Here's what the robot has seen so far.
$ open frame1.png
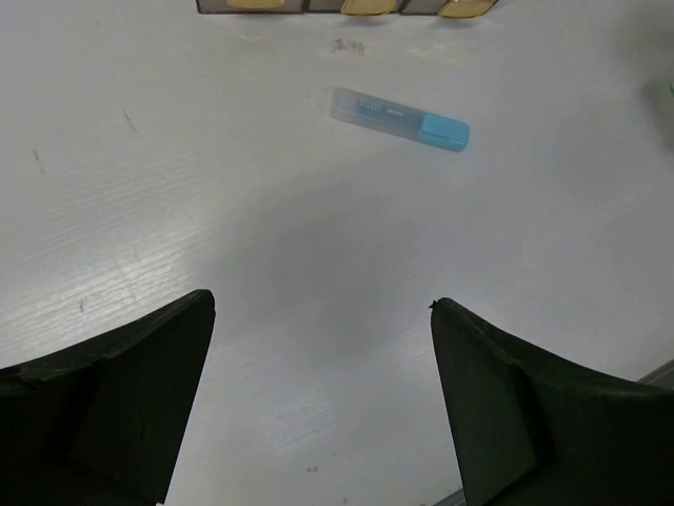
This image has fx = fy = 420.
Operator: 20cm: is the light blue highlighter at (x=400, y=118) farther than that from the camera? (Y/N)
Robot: Y.
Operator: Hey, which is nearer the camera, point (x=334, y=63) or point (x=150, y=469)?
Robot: It looks like point (x=150, y=469) is nearer.
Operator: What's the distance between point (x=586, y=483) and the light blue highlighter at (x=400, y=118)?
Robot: I'd say 29.9cm.
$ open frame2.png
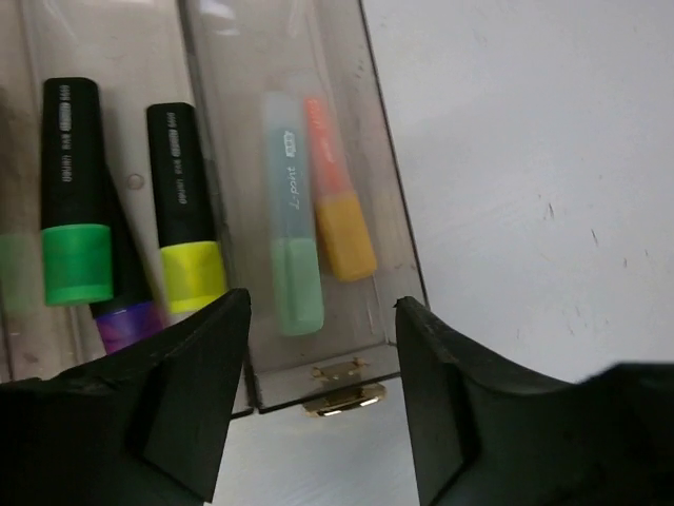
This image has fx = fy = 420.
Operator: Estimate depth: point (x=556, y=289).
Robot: Looks like 25.8cm.
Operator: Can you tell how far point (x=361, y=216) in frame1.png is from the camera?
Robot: The camera is 33.1cm from point (x=361, y=216) in frame1.png.
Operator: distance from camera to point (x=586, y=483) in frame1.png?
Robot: Depth: 6.1cm.
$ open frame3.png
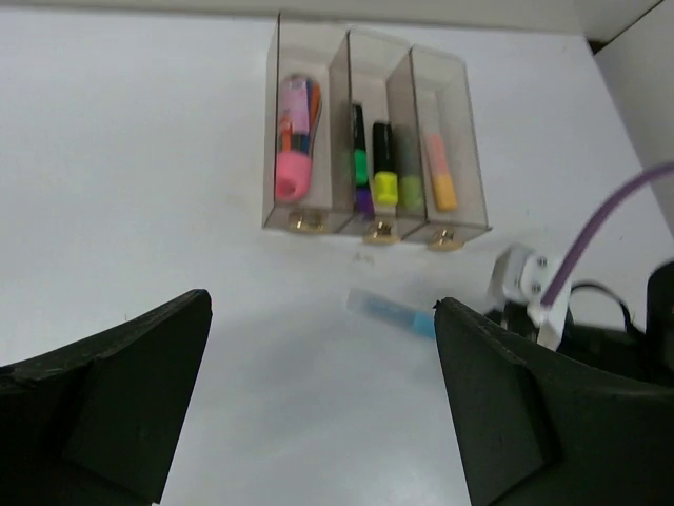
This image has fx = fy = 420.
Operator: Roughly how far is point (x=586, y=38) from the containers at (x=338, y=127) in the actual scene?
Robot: Best guess: 57.5cm.
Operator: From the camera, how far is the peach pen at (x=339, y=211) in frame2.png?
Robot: About 21.5cm from the camera.
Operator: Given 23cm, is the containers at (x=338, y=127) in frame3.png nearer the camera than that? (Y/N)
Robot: N.
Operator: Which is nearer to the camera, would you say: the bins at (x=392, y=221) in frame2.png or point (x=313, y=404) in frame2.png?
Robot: Pretty sure it's point (x=313, y=404) in frame2.png.
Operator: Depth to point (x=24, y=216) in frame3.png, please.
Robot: 34.8cm from the camera.
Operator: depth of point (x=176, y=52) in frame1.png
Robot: The depth is 29.4cm.
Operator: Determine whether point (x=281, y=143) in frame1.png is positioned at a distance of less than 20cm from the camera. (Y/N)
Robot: N.
